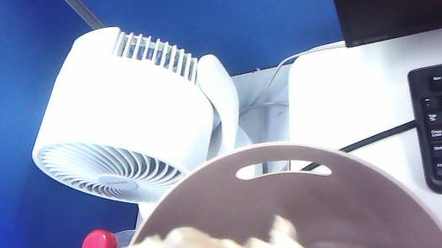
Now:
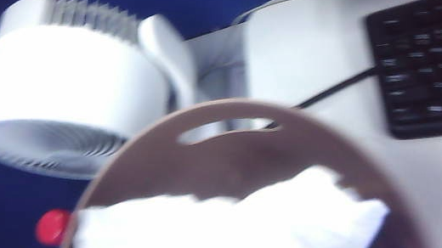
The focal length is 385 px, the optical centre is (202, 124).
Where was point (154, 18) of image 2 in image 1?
[208, 58]
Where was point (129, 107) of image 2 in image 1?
[180, 138]
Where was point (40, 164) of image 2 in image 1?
[87, 183]
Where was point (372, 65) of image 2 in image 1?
[415, 119]
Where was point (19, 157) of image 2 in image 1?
[71, 175]
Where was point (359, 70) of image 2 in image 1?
[402, 122]
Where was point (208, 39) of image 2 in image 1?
[252, 78]
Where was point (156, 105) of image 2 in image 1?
[206, 139]
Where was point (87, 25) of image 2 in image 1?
[151, 60]
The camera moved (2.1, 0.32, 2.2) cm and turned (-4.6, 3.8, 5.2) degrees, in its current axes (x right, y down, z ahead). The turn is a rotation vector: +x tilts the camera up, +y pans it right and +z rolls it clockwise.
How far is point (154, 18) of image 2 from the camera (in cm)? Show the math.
Same point in image 1: (208, 58)
Lens distortion: small
Corrected for the turn = (208, 58) rotated by (4.6, -3.8, -5.2) degrees = (175, 26)
Parallax in x = 175 - 154 = 21 px
Pixels from centre = 175 - 202 = -27 px
Depth = (focal length * move right - pixels from centre * move ahead) / parallax = (385 * 2.1 - (-27) * 2.2) / 21 = (808.5 - (-59.4)) / 21 = 867.9 / 21 = 41.3 cm
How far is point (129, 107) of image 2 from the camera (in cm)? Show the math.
Same point in image 1: (180, 138)
Lens distortion: small
Corrected for the turn = (180, 138) rotated by (4.6, -3.8, -5.2) degrees = (154, 110)
Parallax in x = 154 - 129 = 25 px
Pixels from centre = 154 - 202 = -48 px
Depth = (focal length * move right - pixels from centre * move ahead) / parallax = (385 * 2.1 - (-48) * 2.2) / 25 = (808.5 - (-105.6)) / 25 = 914.1 / 25 = 36.6 cm
